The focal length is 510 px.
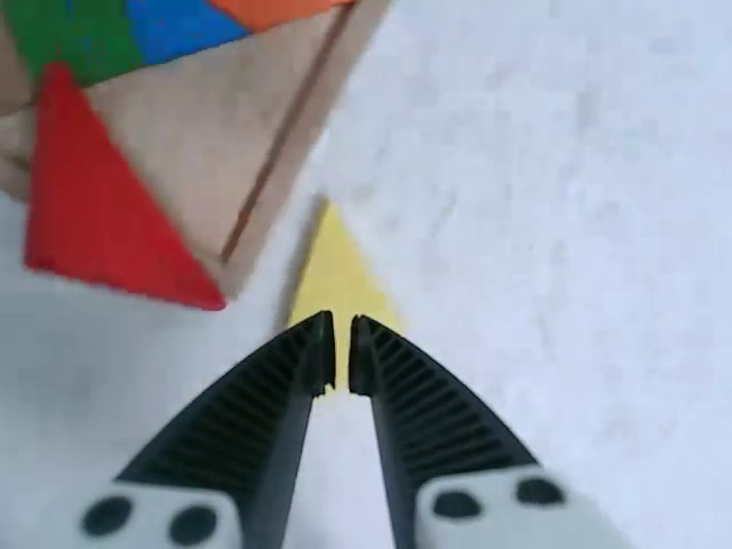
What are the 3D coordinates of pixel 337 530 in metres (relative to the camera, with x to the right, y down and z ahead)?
(-0.018, 0.113, 0.229)

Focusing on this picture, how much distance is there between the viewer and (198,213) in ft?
0.628

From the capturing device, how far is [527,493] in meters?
0.079

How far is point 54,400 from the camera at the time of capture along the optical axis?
0.702ft

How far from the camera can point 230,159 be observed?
18.6cm

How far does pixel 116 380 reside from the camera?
21.1 cm

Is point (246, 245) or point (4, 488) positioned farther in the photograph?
point (4, 488)

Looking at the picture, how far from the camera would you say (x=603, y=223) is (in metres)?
0.191

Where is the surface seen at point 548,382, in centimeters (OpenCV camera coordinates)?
(6.9, 4.3, 20.9)

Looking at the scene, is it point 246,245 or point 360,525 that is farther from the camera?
point 360,525

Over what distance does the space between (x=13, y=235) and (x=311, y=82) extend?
0.416ft

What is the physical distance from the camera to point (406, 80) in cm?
17.8

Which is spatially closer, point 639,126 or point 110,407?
point 639,126

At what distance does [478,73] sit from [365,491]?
17.3cm

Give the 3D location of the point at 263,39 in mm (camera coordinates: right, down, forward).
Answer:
(-39, -80, 175)

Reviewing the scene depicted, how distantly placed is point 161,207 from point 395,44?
10.2 centimetres

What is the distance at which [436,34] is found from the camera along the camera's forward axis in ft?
0.571

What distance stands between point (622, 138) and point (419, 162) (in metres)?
0.072

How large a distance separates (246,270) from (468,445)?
128 millimetres

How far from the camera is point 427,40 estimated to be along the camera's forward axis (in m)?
0.175

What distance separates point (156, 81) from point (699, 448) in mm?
255
